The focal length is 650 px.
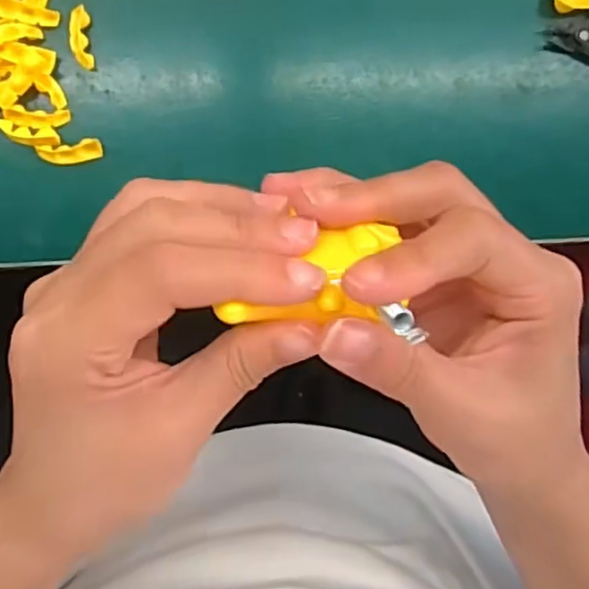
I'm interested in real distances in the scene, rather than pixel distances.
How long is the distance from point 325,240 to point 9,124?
0.185 meters

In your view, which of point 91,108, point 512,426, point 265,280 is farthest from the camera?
point 91,108

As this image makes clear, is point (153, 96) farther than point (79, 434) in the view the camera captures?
Yes

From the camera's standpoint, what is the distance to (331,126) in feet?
1.021

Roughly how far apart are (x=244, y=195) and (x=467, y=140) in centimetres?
16.9

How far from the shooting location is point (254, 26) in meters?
0.303

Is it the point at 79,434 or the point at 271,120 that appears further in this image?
the point at 271,120

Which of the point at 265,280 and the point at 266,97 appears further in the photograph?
the point at 266,97

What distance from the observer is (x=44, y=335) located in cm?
17.1

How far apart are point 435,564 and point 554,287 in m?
0.205

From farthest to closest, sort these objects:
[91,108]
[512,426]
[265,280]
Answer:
[91,108], [512,426], [265,280]

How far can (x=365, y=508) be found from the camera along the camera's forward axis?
353mm

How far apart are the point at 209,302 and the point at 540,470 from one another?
0.119 m

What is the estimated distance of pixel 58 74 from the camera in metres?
0.296

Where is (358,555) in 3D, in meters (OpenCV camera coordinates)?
(0.029, 0.115, 0.327)

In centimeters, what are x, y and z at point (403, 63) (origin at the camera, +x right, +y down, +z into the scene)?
(5.5, -11.7, 31.1)

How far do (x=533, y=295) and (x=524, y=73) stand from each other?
0.568 feet

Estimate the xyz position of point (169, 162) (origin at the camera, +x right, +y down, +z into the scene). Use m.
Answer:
(-0.061, -0.066, 0.306)

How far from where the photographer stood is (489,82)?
0.313 m

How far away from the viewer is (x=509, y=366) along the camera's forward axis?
0.205 meters

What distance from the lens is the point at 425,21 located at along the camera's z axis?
0.310 metres

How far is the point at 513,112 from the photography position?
0.317 meters

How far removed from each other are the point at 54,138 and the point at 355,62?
5.90 inches
